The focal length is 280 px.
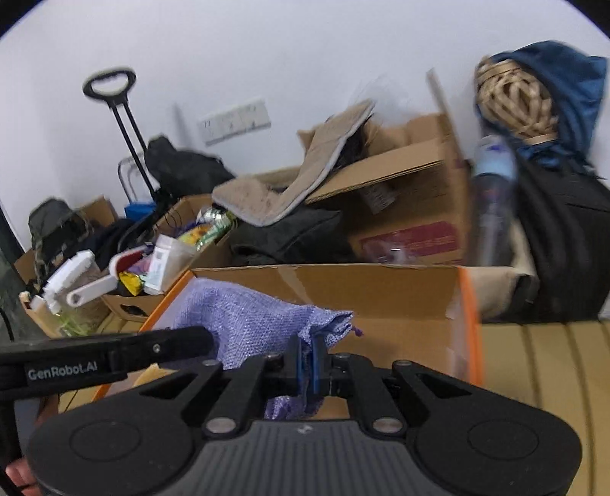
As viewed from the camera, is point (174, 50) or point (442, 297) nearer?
point (442, 297)

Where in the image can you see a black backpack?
(564,244)

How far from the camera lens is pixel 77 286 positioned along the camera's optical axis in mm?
398

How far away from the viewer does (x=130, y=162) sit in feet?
3.041

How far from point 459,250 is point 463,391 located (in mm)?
340

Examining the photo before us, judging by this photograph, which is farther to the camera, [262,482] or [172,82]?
[172,82]

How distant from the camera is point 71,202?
116.9 cm

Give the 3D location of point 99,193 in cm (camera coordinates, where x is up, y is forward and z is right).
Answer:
(40.6, 108.6, -102.5)

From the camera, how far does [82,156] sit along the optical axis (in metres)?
0.959

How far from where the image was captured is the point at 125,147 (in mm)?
891

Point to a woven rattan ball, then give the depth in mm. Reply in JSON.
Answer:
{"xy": [514, 99], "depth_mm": 366}

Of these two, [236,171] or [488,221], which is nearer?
[488,221]

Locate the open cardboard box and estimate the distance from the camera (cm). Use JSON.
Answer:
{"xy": [374, 293], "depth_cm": 27.8}

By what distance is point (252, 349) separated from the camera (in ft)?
0.490

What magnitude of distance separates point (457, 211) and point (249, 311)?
1.067 feet

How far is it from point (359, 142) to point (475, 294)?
0.333 m

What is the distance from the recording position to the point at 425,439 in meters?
0.049

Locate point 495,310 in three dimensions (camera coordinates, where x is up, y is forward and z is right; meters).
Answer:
(-0.038, 0.264, 0.209)

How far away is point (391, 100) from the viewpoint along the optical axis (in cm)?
54.5

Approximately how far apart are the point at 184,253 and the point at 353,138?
1.086 ft
